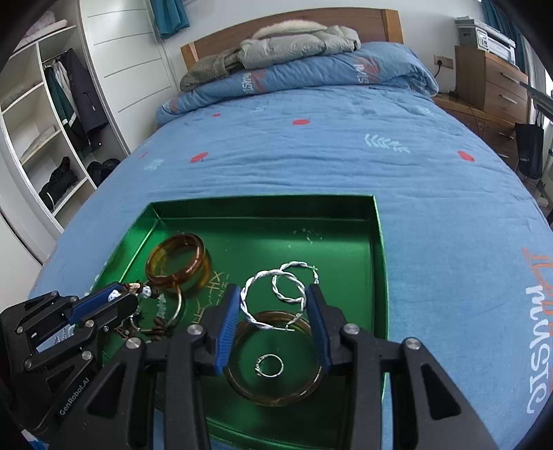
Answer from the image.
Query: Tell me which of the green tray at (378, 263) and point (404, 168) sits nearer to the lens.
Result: The green tray at (378, 263)
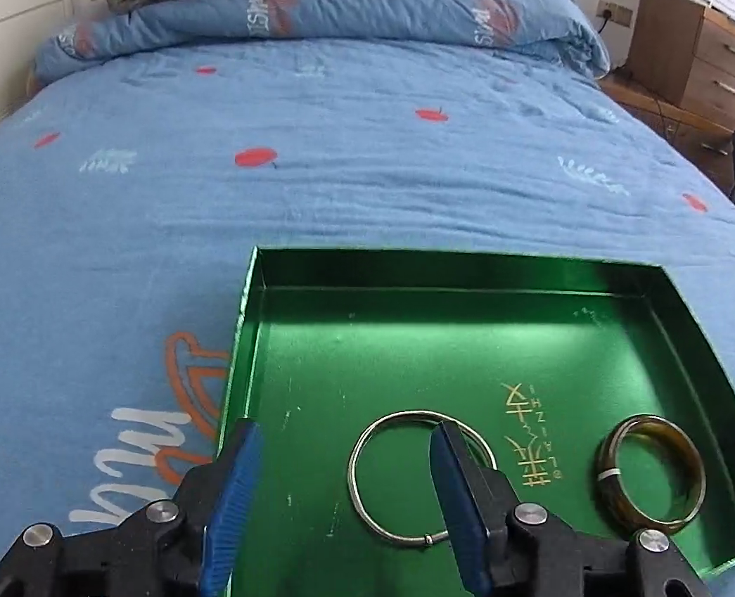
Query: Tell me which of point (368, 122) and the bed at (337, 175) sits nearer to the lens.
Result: The bed at (337, 175)
